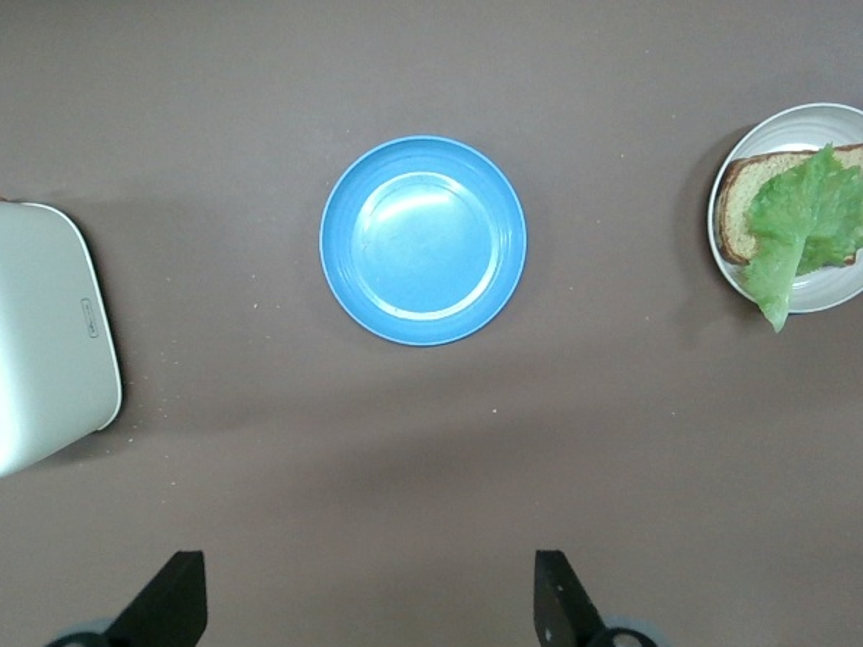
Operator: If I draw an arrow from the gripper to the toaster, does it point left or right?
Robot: left
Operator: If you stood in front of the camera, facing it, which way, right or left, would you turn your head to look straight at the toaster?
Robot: right
